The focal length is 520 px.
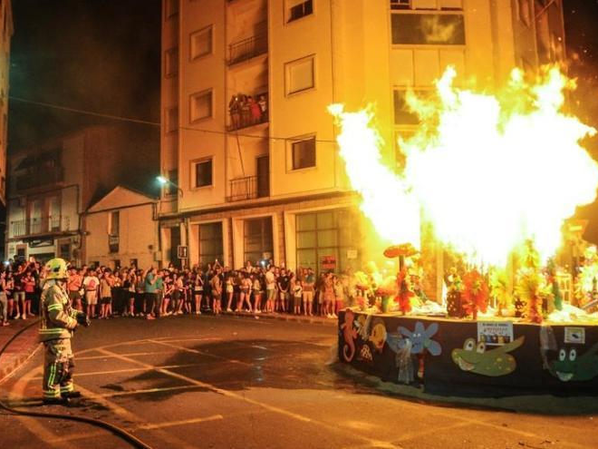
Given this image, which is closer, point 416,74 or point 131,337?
point 131,337

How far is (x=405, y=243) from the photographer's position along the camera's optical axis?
10.2 metres

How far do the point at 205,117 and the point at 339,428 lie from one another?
2400 cm

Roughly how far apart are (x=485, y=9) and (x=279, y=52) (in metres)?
9.25

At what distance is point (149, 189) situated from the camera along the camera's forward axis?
3360cm

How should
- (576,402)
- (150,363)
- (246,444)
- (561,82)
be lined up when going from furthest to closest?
(561,82) > (150,363) > (576,402) > (246,444)

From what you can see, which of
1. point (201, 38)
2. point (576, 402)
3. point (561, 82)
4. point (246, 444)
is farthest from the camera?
point (201, 38)

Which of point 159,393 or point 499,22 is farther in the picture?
point 499,22

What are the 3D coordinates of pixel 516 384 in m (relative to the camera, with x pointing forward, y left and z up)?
(7.40, -2.98, -2.20)

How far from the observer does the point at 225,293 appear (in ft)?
72.1

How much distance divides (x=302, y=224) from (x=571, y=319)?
16.8 m

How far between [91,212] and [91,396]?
2989cm

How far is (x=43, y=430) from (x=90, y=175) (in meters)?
33.1

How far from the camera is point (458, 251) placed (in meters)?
14.0

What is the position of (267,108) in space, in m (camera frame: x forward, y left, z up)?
(25.55, 1.55, 5.69)

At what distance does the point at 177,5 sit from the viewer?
30.5 m

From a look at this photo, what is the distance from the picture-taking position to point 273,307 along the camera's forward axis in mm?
21100

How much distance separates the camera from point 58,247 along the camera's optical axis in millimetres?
38182

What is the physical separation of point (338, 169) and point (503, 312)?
14.1 meters

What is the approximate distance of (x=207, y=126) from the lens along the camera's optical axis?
27.7m

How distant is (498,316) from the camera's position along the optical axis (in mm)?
9123

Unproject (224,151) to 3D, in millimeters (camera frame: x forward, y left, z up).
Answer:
(26947, 3905, 3820)

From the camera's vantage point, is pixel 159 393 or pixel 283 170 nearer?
pixel 159 393
